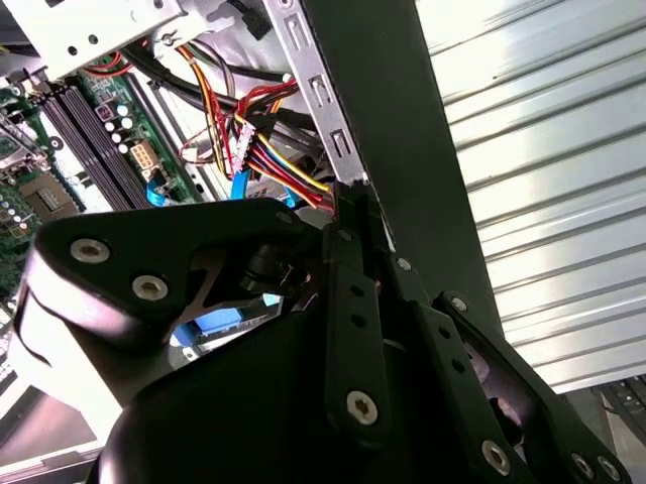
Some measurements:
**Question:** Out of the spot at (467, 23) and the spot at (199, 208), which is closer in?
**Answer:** the spot at (199, 208)

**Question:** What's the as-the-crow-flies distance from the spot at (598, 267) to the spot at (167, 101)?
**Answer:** roughly 42 centimetres

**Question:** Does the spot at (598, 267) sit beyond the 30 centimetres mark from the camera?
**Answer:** yes

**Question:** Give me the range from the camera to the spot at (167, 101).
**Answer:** roughly 31 centimetres

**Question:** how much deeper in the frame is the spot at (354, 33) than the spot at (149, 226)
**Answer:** roughly 6 centimetres

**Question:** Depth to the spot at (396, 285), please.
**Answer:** roughly 11 centimetres

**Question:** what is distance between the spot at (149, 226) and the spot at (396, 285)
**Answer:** roughly 7 centimetres

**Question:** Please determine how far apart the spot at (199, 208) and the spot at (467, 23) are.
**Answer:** roughly 28 centimetres

